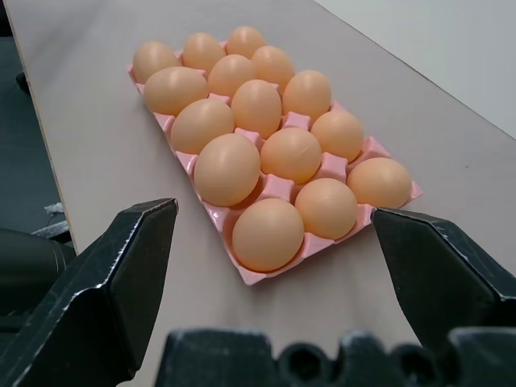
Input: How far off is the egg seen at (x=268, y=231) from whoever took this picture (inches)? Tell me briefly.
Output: The estimated depth of the egg seen at (x=268, y=231) from the camera is 6.9in.
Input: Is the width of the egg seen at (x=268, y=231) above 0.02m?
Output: yes
